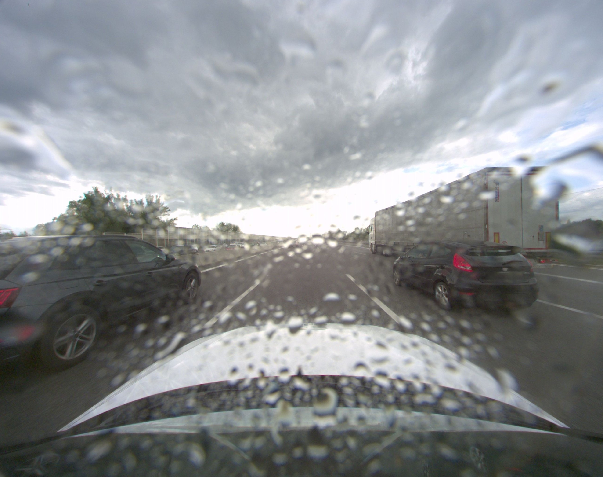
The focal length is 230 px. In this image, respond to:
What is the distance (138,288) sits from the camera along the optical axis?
4130mm

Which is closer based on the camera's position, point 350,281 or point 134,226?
point 350,281

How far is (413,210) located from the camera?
13.8 m

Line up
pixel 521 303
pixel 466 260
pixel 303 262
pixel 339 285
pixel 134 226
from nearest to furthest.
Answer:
pixel 521 303 → pixel 466 260 → pixel 339 285 → pixel 303 262 → pixel 134 226

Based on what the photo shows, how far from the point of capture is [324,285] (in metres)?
7.51

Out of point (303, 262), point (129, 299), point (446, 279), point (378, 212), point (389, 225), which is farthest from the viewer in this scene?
point (378, 212)

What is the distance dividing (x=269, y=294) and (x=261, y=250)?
26.2m

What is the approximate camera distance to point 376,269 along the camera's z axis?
1109 cm

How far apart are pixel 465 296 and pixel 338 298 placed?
9.04ft

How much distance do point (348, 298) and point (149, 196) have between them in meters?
92.1

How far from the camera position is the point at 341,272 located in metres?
10.6

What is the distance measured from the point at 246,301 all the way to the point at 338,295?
97.0 inches

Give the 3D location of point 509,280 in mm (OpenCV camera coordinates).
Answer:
(3011, 599, 3219)

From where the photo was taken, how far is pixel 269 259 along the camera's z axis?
59.8ft

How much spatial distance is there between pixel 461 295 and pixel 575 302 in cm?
349

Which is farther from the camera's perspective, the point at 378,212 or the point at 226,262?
the point at 378,212

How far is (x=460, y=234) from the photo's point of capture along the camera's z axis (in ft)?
31.2

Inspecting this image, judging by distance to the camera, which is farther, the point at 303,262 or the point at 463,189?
the point at 303,262

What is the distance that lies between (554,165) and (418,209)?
6.43 metres

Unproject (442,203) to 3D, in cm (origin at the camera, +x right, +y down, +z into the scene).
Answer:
(684, -167, 1084)

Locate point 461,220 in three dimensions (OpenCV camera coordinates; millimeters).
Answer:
(6771, -744, 9425)

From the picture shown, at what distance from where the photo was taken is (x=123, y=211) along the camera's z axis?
73587mm

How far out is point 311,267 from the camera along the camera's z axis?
42.1ft
